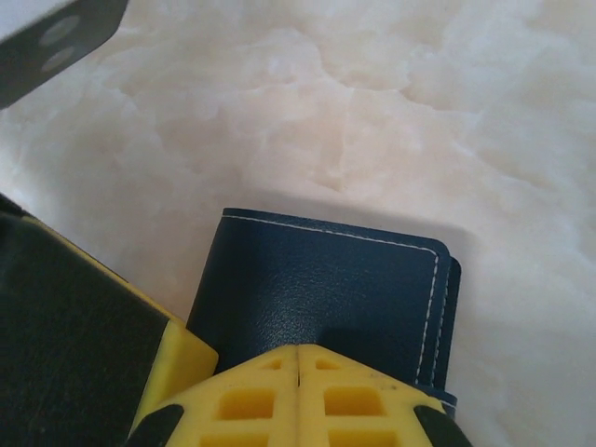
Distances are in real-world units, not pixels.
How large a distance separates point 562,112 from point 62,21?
144 millimetres

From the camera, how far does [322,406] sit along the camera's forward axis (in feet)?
0.209

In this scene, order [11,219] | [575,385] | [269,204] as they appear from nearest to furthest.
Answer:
[11,219] → [575,385] → [269,204]

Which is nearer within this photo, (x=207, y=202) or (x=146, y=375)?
(x=146, y=375)

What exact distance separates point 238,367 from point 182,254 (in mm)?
69

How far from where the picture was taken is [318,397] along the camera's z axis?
6.7 centimetres

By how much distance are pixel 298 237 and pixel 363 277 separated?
2.3cm

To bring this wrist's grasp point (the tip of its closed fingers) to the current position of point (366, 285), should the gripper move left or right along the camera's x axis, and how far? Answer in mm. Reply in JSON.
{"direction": "right", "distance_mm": 18}

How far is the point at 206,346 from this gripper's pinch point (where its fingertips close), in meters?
0.025

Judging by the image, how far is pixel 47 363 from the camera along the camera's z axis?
0.064 meters

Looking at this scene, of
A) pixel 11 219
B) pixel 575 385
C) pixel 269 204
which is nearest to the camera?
pixel 11 219

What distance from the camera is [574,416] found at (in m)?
0.094

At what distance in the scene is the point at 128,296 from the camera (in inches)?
2.85

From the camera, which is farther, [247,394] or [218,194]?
[218,194]

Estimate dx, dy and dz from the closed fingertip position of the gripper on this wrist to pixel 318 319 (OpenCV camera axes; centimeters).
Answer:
(0.5, -1.0, 0.8)

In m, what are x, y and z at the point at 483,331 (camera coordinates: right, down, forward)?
(0.054, 0.030, 0.105)

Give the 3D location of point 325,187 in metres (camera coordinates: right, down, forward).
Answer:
(0.010, -0.014, 0.131)

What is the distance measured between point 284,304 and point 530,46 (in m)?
0.124

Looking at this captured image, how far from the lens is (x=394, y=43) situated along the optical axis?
14.2 cm

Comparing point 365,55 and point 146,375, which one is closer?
point 146,375

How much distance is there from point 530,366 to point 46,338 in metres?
0.116

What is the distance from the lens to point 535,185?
113mm

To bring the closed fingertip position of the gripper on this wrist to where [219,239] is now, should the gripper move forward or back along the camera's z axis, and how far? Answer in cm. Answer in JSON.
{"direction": "forward", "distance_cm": 2.6}

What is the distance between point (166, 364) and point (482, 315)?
0.087 m

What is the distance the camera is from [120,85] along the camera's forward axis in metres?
0.174

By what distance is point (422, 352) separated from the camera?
0.305ft

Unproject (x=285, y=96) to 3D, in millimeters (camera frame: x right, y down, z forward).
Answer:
(-5, -53, 147)
